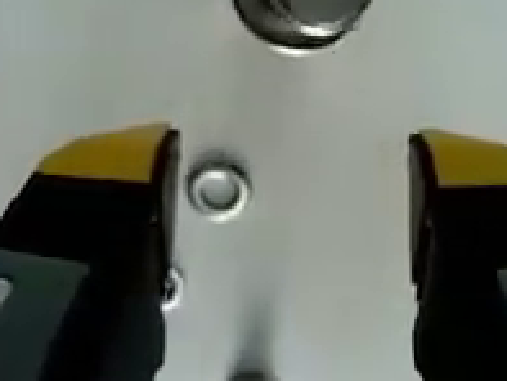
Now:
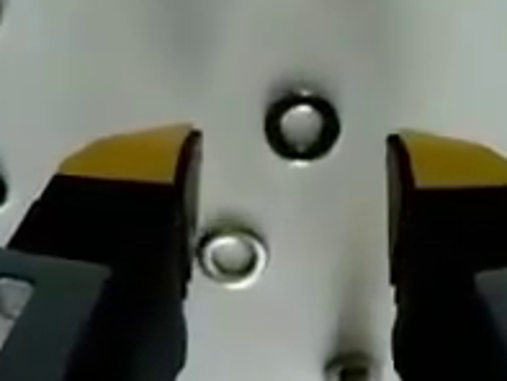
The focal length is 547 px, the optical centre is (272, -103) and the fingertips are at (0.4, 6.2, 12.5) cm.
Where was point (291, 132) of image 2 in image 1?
[206, 191]
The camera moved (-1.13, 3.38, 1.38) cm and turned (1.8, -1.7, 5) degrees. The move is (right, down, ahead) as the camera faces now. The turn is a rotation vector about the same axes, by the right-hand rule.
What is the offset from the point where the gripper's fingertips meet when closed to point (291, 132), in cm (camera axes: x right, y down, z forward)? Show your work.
Match in image 1: (206, 191)
Lens distortion: too large to triangulate
Depth ≈ 12.9 cm
Right of the camera ≈ 0.5 cm
Down from the camera ≈ 5.9 cm
Offset = (right, down, depth) − fingertips = (0.5, 5.9, 12.9) − (0.4, 6.2, 12.5) = (0.1, -0.3, 0.4) cm
Between the fingers? yes
